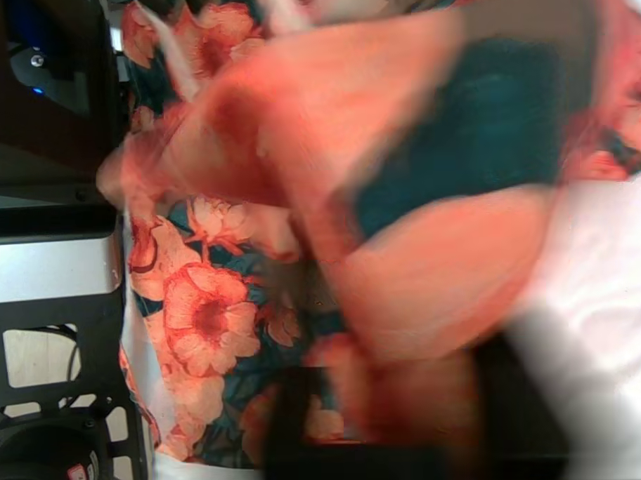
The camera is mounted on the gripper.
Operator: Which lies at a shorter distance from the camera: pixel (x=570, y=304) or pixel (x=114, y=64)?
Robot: pixel (x=570, y=304)
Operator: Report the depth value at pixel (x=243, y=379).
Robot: approx. 16.7 in
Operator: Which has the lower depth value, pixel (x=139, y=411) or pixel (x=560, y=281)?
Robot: pixel (x=560, y=281)
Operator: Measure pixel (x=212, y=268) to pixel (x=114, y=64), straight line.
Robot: approx. 8.6 in
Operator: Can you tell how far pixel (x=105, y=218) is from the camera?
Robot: approx. 17.4 in
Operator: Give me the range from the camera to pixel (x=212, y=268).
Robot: approx. 16.7 in
